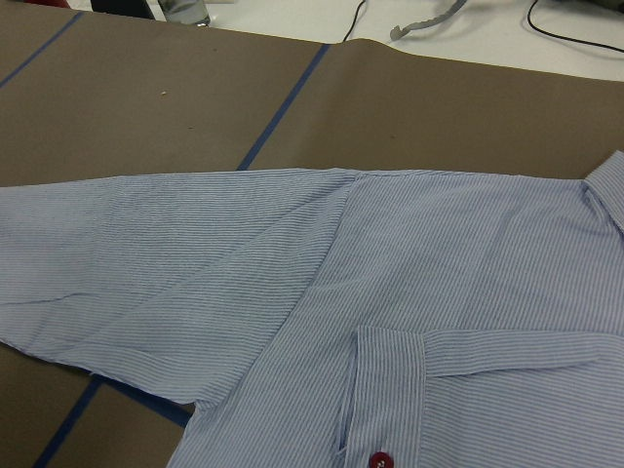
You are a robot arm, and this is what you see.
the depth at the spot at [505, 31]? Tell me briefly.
The spot at [505, 31] appears at a camera distance of 62.1 centimeters.
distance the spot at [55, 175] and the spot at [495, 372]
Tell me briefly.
The 3D distance between the spot at [55, 175] and the spot at [495, 372] comes to 44.7 centimeters.
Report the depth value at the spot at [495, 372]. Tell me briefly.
In camera coordinates, the spot at [495, 372] has a depth of 28.4 centimeters.
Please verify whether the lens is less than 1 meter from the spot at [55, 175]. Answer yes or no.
Yes.
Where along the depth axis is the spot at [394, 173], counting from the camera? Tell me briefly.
In this image, the depth of the spot at [394, 173] is roughly 38.9 centimeters.
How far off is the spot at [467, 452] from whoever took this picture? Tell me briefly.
The spot at [467, 452] sits 26.1 centimeters from the camera.
